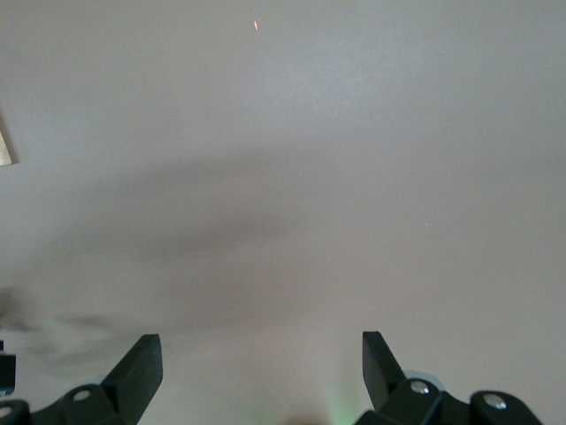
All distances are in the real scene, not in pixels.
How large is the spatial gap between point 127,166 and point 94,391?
0.497 metres

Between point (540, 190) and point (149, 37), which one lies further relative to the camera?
point (540, 190)

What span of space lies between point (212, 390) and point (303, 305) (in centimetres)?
25.6

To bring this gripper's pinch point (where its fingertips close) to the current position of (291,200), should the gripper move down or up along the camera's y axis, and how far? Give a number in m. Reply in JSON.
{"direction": "up", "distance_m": 0.082}

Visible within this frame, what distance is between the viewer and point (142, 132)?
532 millimetres

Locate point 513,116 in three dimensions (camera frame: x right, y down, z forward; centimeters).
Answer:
(35.8, -15.3, 53.2)

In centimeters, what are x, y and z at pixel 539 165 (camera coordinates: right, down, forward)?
(41.6, -8.0, 55.3)

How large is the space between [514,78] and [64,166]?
716 millimetres

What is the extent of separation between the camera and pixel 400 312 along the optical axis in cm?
62.3

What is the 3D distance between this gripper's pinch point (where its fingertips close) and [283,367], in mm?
542

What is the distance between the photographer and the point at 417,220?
0.576 metres

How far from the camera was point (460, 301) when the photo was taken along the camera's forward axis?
618 mm

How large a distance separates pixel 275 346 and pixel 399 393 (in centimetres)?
57.3

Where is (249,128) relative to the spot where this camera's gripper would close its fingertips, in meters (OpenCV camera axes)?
(-0.044, -0.192, 0.369)

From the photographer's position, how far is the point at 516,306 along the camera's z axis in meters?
0.623

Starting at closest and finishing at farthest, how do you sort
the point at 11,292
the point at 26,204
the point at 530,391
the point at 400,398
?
the point at 400,398
the point at 26,204
the point at 11,292
the point at 530,391

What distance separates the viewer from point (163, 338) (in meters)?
0.632

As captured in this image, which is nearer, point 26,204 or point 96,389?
point 96,389

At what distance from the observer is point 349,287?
0.608m

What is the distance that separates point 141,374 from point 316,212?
0.459 m

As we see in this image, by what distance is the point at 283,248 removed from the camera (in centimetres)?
58.7

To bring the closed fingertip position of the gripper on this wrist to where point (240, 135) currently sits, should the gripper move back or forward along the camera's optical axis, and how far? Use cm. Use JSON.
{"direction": "forward", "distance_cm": 37.2}

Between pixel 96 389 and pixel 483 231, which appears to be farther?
pixel 483 231

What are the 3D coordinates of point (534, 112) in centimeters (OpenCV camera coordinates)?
(39.1, -15.8, 53.1)

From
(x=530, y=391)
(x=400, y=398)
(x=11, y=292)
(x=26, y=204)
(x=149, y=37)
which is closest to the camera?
(x=400, y=398)

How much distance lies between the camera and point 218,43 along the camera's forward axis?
499 millimetres

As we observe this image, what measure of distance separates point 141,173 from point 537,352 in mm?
794
